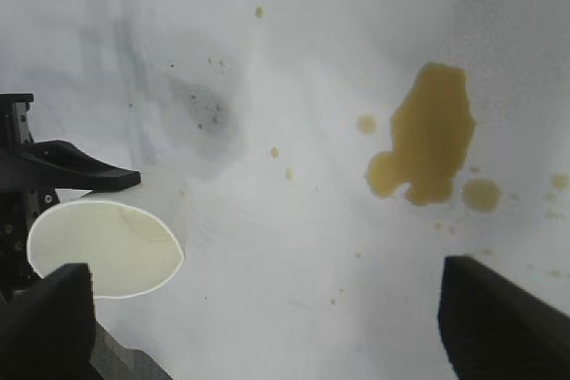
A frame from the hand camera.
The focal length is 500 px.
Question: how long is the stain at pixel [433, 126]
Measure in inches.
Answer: 2.5

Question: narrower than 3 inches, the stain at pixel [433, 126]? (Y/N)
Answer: Y

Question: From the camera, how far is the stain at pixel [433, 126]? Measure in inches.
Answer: 10.3

